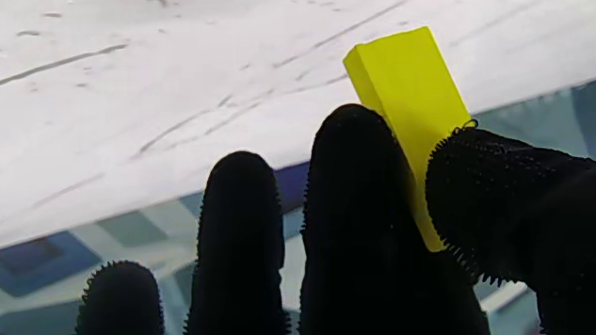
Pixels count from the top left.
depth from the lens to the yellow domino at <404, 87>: 111 mm
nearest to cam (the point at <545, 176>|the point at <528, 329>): the point at <545, 176>
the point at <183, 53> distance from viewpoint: 168 mm
